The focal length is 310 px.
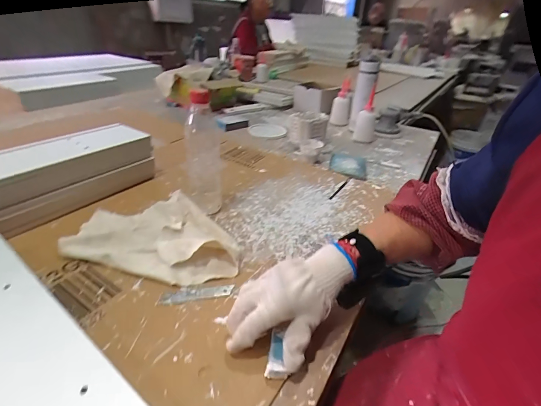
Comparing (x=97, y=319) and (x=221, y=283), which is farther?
(x=221, y=283)

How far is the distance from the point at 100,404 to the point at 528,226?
1.138 feet

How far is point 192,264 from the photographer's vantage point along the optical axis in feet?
1.501

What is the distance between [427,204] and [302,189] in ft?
1.142

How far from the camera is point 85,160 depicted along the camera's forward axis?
556 millimetres

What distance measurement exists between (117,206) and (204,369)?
382 millimetres

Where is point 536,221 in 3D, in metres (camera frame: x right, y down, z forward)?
(0.147, 0.010, 0.169)

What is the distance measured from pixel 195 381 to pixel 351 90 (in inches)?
44.12

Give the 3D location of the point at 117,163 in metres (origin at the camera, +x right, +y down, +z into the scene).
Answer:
(-0.307, -0.080, 0.614)

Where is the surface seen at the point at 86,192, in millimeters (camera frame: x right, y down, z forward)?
(-346, -19, 576)

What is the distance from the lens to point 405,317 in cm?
136.4

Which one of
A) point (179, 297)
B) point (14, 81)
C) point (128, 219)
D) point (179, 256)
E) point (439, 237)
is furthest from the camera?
point (14, 81)

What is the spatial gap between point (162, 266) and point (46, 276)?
0.163 meters

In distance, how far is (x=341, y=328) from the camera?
1.282ft

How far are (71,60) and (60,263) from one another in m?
1.740

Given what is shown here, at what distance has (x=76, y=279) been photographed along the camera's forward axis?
1.404ft

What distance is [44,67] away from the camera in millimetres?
1640

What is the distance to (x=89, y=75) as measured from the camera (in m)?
1.789

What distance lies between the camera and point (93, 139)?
604mm

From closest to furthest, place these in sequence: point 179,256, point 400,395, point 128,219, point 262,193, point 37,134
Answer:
point 400,395, point 179,256, point 128,219, point 262,193, point 37,134

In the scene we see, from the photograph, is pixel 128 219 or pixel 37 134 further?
pixel 37 134

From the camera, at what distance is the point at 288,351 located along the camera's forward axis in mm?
320
